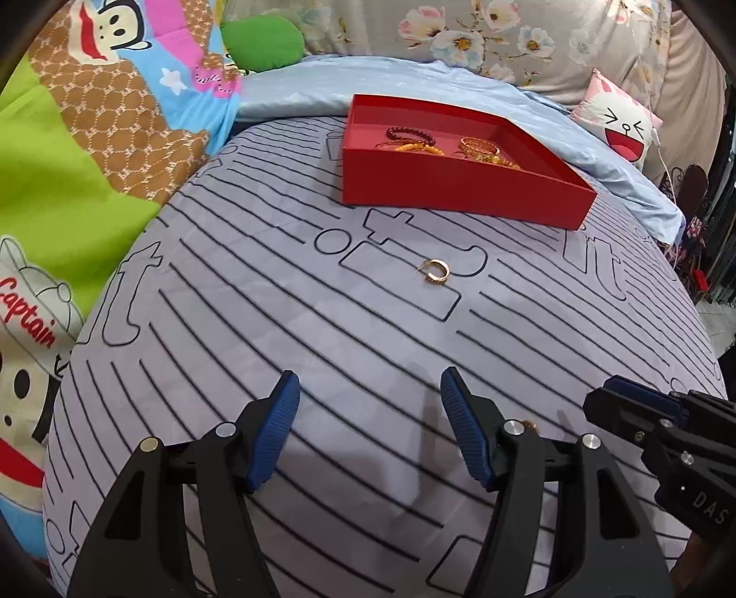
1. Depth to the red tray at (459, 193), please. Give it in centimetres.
20.2
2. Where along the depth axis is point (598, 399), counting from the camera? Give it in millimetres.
97
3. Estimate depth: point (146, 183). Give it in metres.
0.227
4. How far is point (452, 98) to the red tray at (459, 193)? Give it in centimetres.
41.9
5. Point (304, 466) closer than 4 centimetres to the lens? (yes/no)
no
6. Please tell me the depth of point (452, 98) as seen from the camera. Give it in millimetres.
448
